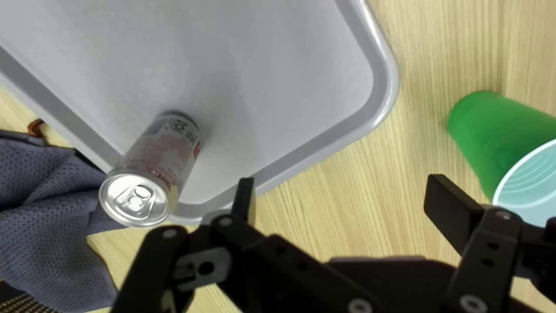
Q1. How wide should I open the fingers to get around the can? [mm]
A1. 54 millimetres

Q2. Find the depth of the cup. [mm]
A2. 249 millimetres

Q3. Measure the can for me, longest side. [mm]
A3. 114 millimetres

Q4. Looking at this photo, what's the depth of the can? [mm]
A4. 261 millimetres

